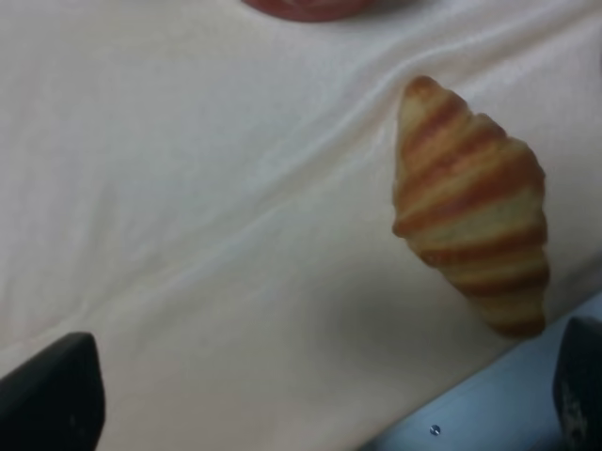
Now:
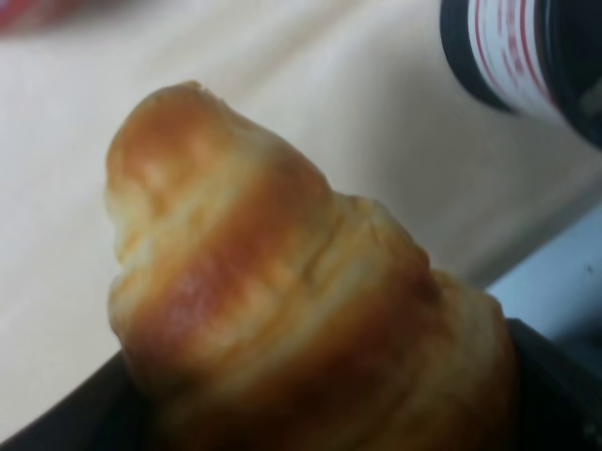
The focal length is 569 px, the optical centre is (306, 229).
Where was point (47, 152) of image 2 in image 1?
[314, 110]
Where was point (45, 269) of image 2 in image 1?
[288, 201]
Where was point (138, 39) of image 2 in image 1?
[395, 41]
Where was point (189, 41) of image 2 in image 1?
[429, 46]
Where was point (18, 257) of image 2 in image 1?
[271, 188]
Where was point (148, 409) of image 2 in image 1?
on the gripper
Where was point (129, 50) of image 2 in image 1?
[387, 46]
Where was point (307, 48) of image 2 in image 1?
[506, 63]
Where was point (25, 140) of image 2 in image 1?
[302, 98]
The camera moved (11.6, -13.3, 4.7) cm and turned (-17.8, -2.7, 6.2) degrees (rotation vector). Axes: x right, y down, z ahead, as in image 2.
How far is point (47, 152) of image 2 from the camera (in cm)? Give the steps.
Same point in image 1: (314, 110)
Lens distortion: small
Without the rotation = (314, 110) rotated by (17.8, 2.7, -6.2) degrees = (319, -96)
Disparity in x = 319 - 47 = 272 px
Pixels from centre = 319 - 306 = 13 px
Depth = (focal length · move right - pixels from centre · move ahead) / disparity = (569 · 11.6 - 13 · 4.7) / 272 = (6600.4 - 61.1) / 272 = 6539.3 / 272 = 24.0 cm
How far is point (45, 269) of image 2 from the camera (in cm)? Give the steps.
Same point in image 1: (288, 201)
Lens distortion: small
Without the rotation = (288, 201) rotated by (17.8, 2.7, -6.2) degrees = (302, 16)
Disparity in x = 302 - 45 = 257 px
Pixels from centre = 302 - 306 = -4 px
Depth = (focal length · move right - pixels from centre · move ahead) / disparity = (569 · 11.6 - (-4) · 4.7) / 257 = (6600.4 - (-18.8)) / 257 = 6619.2 / 257 = 25.8 cm
